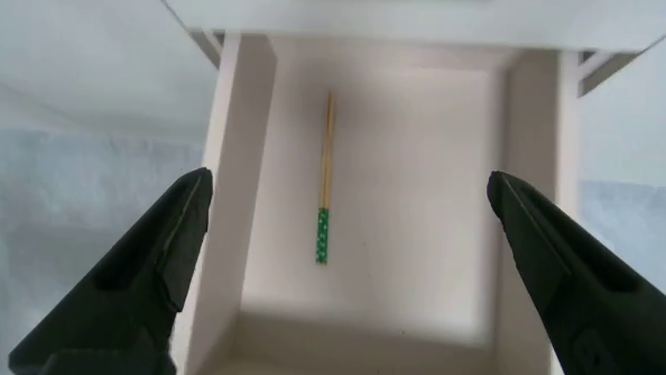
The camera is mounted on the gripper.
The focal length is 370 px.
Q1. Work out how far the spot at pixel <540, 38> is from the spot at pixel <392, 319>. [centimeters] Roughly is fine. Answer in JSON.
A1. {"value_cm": 34}

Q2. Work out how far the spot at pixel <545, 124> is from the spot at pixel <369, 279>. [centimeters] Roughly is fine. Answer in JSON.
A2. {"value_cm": 26}

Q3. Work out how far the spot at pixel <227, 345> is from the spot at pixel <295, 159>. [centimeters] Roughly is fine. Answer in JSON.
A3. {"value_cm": 24}

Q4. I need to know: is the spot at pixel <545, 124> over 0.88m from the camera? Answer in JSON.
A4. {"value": false}

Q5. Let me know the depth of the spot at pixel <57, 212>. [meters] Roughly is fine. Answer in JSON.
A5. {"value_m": 0.93}

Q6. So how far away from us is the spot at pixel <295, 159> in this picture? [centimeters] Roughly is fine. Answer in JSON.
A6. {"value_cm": 49}

